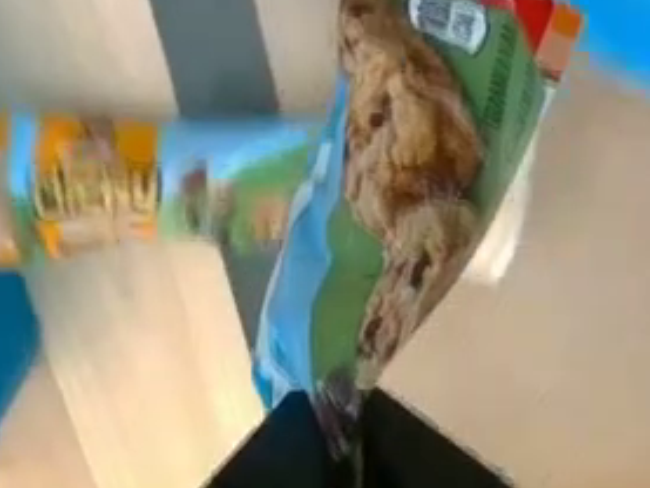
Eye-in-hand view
Tell me the distance between the surface at <383, 156> and the surface at <45, 252>. Round it. 12 cm
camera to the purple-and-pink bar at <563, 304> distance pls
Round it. I can't see the purple-and-pink bar here.
Where in the image do you see a green-and-red wrapped granola bar, and how far from the camera (in centimeters)? <421, 172>, 11 cm
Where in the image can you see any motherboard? I don't see any motherboard in this image.
